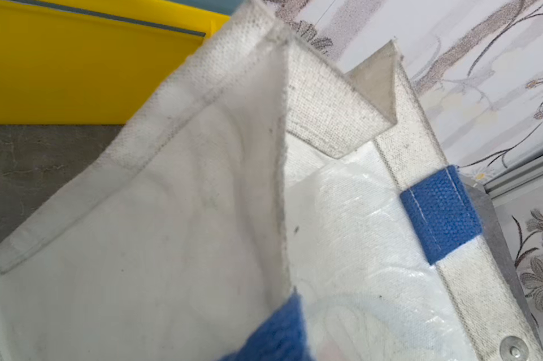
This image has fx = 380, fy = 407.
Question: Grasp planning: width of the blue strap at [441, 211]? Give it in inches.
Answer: My estimate is 1.3 in.

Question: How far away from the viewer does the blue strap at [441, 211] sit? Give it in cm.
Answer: It's roughly 20.7 cm from the lens.

